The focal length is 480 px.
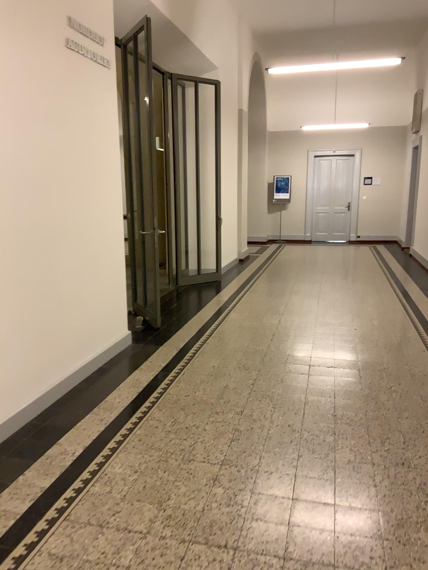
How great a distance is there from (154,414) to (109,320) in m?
1.39

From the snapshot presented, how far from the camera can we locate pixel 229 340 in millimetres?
4605

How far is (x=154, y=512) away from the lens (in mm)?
2205

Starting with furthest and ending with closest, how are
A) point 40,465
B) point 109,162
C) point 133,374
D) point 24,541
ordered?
point 109,162, point 133,374, point 40,465, point 24,541

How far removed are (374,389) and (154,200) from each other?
277 centimetres

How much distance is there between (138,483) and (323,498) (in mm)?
921

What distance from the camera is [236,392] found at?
3508 millimetres

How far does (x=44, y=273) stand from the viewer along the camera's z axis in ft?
10.6

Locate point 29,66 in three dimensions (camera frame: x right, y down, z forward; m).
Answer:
(-1.16, -1.33, 2.99)

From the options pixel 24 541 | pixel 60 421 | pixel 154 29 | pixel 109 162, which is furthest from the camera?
pixel 154 29

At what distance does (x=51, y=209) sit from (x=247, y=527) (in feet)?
7.71

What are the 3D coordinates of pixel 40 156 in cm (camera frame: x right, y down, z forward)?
(-114, -81, 314)

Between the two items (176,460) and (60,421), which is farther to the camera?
(60,421)

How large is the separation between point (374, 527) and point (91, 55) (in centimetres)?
370

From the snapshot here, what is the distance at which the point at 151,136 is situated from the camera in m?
4.73

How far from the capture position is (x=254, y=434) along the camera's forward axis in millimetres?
2904

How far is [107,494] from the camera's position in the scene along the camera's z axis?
233cm

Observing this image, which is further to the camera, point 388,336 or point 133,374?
point 388,336

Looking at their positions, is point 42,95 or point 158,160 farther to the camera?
point 158,160

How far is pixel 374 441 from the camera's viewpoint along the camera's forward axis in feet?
9.27

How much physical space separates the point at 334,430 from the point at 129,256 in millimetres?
2533

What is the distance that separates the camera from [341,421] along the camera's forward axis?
10.0ft

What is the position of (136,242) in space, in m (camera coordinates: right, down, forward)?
(-0.74, -0.35, 4.60)
